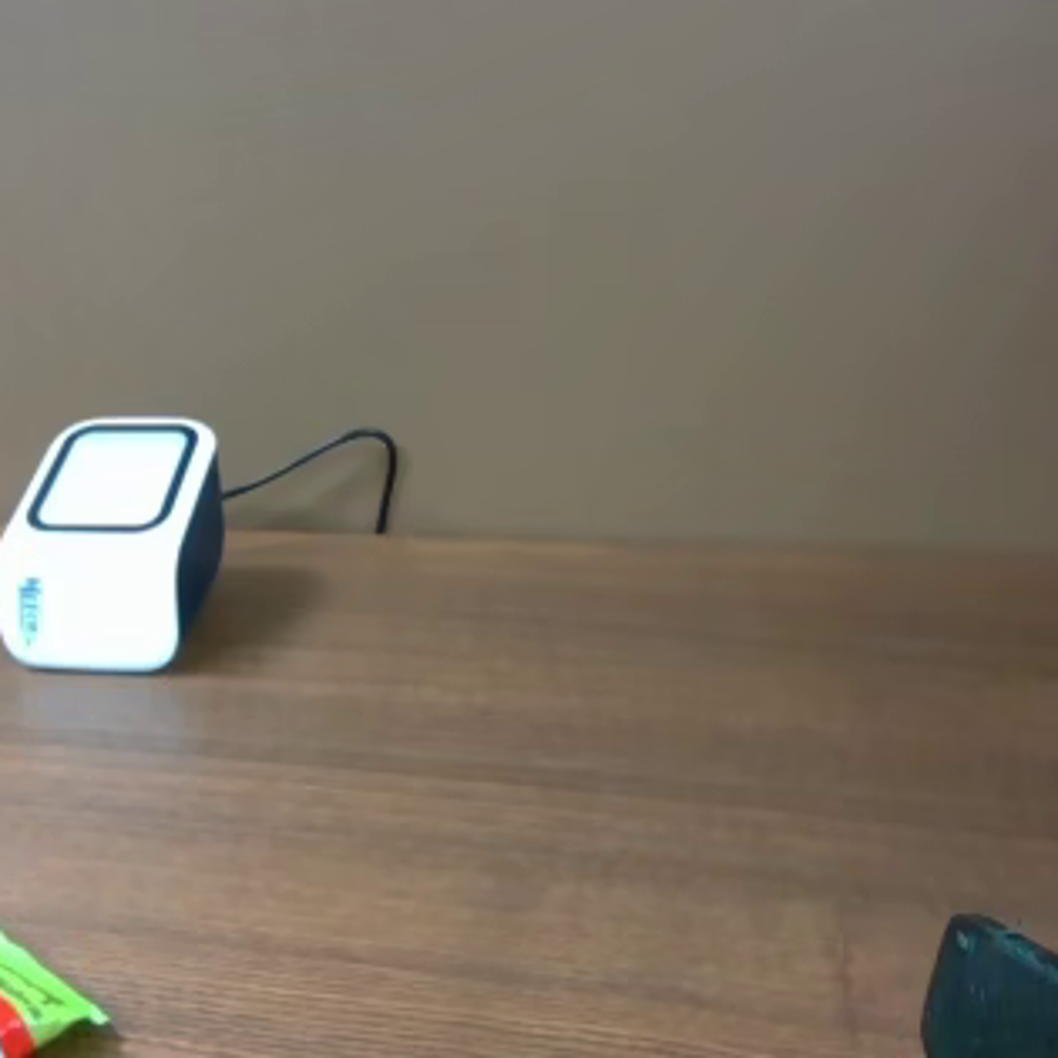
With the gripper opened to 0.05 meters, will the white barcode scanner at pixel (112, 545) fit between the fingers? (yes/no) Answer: no
